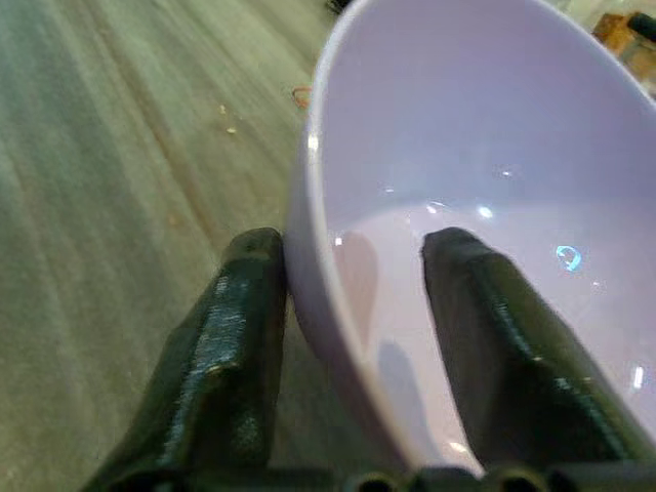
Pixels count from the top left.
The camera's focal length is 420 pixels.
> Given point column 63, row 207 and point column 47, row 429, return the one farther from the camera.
Point column 63, row 207.
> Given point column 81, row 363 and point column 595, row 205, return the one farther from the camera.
Point column 595, row 205.
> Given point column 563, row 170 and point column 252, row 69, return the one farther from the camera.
Point column 252, row 69.
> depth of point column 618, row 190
Approximately 156 mm.
